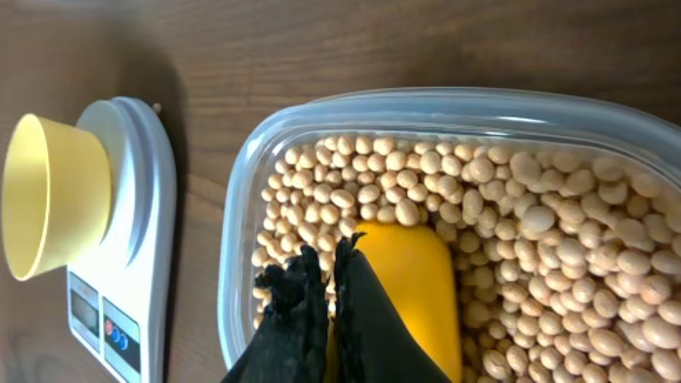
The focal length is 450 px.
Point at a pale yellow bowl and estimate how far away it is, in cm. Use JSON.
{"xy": [55, 175], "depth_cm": 28.7}
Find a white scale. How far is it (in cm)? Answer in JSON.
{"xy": [117, 274], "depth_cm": 34.2}
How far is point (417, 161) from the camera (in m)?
0.149
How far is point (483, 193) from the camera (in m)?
0.135
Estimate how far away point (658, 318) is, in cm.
10.4
